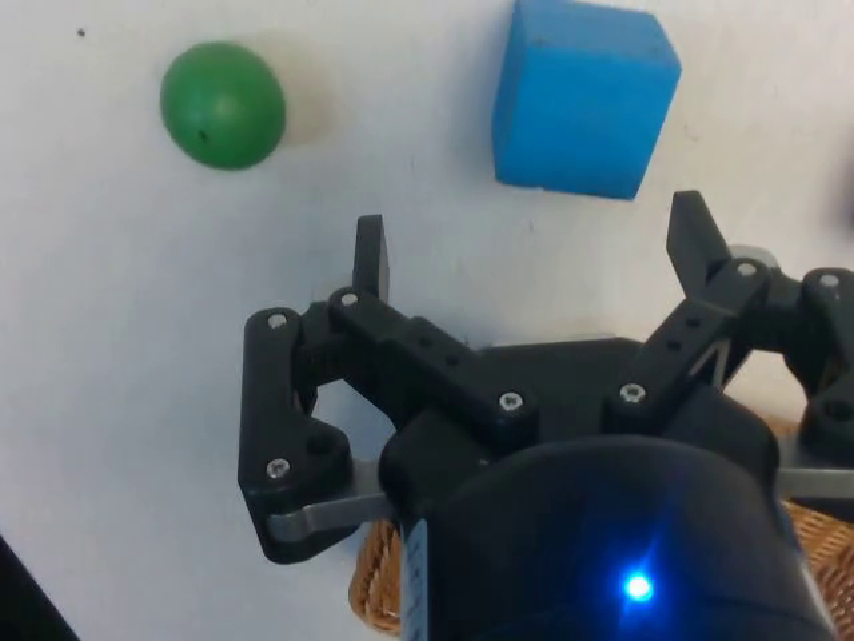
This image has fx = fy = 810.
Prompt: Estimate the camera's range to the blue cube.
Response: The blue cube sits about 256 mm away.

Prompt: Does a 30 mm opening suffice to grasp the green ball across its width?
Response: No

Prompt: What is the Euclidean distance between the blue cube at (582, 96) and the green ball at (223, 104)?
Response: Estimated: 119 mm.

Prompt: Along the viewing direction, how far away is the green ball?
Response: The depth is 275 mm.

